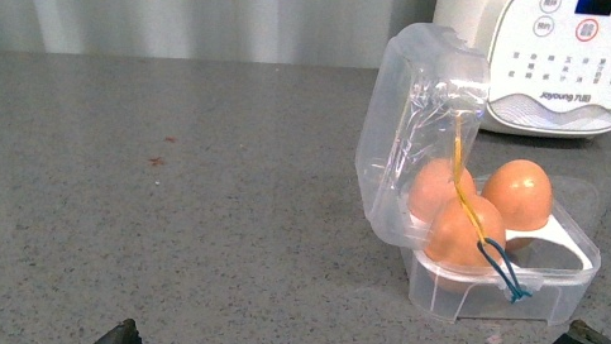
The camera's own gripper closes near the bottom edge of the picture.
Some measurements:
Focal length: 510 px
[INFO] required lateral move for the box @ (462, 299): right
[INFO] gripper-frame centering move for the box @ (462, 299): right 76 millimetres, down 94 millimetres
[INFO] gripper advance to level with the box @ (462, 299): 135 millimetres
